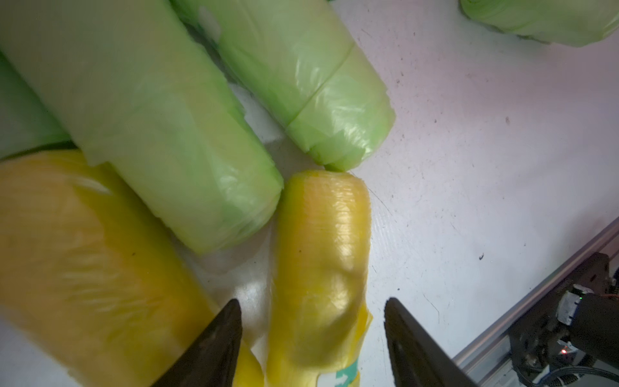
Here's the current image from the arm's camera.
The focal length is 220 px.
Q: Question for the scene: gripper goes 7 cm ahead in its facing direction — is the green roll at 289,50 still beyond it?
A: No
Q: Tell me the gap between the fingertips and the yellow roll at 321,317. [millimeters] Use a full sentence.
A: Distance from the claw tips to the yellow roll at 321,317 is estimated at 5 mm.
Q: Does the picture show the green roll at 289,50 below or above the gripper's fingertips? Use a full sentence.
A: The green roll at 289,50 appears above the gripper's fingertips in the picture.
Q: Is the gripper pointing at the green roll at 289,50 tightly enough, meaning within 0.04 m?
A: No
